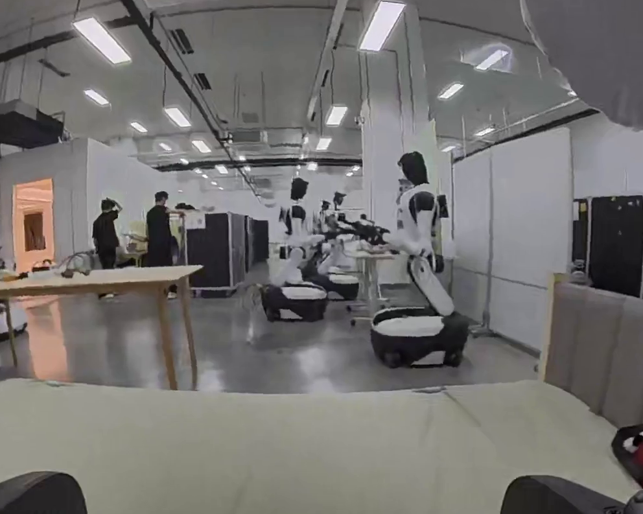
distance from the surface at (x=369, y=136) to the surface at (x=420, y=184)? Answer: I'd say 12.0 ft.
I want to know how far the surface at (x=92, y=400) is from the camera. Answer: I'd estimate 3.0 ft.
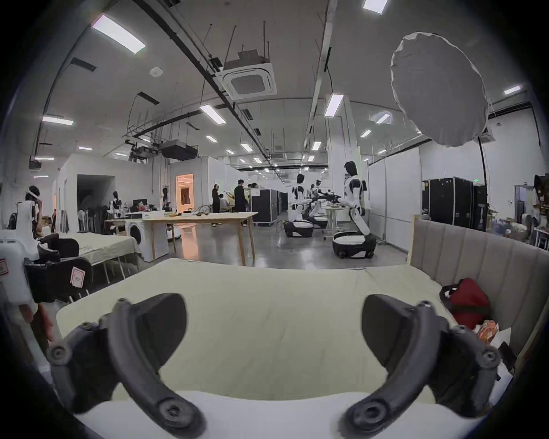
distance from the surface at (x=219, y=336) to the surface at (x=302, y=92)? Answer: I'd say 22.2 ft.
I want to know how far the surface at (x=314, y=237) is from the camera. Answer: I'd estimate 12.4 ft.
